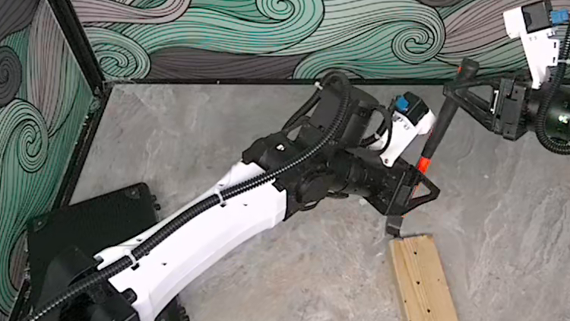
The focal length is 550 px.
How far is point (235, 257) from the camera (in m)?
0.96
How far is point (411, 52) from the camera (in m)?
1.23
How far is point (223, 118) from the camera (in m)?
1.16
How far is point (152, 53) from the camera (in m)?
1.22
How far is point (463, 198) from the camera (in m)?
1.04
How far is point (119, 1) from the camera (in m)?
1.12
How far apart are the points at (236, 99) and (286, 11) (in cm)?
22.5
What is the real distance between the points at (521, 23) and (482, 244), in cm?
50.3
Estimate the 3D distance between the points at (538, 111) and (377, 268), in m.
0.47
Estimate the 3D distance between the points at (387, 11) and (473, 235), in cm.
47.5
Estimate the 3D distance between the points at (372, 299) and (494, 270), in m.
0.22
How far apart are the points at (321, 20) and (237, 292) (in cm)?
57.1
